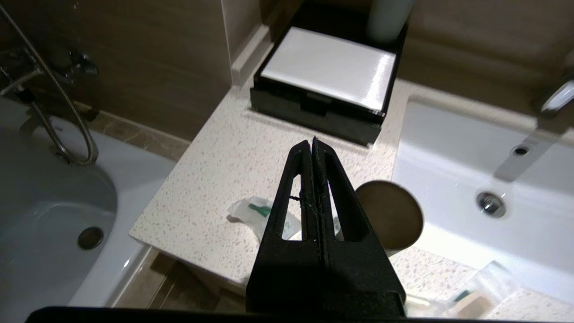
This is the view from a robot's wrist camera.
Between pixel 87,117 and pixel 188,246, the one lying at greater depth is pixel 87,117.
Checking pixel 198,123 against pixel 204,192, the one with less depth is pixel 204,192.
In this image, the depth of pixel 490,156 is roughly 55.5 cm.
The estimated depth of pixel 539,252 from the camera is 49.2 cm.
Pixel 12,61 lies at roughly 63.3 cm from the camera.
